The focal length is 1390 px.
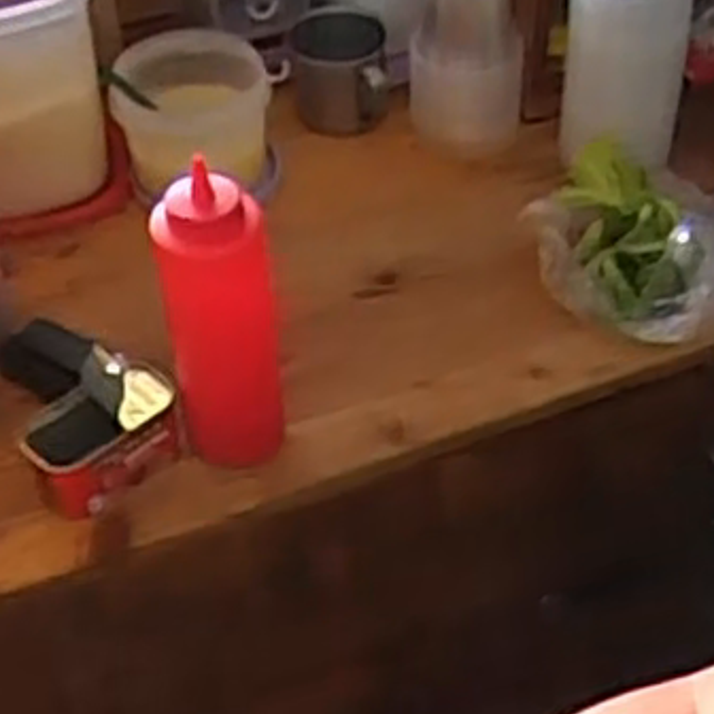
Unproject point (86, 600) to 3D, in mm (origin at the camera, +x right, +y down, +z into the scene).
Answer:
(-176, 158, 913)

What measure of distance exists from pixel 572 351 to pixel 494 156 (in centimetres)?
24.5

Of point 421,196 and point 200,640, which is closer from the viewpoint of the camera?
point 200,640

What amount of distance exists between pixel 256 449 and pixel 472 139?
0.396m

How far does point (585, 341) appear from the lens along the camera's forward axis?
0.994m

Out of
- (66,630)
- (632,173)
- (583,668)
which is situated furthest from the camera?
(583,668)

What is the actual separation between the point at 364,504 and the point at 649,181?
346mm

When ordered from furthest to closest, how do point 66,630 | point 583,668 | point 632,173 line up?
point 583,668
point 632,173
point 66,630

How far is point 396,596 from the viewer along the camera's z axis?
1.059m

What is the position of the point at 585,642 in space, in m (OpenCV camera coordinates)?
(0.198, 0.248, 1.191)

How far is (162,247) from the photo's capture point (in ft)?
2.658

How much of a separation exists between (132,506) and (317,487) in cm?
12.3

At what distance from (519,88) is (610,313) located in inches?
10.42

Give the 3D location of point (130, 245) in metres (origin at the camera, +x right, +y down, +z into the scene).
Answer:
(-0.180, -0.089, 1.129)

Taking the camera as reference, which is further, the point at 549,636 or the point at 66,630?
the point at 549,636

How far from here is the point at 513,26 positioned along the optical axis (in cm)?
114.6

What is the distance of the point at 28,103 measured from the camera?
105.8 cm

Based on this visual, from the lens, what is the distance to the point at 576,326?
39.74 inches

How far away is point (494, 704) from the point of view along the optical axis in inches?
46.72

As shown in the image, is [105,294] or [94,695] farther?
[105,294]

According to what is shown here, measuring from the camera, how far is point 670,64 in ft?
3.473

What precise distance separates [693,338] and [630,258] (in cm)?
7.8

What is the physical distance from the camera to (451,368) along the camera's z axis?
3.271ft
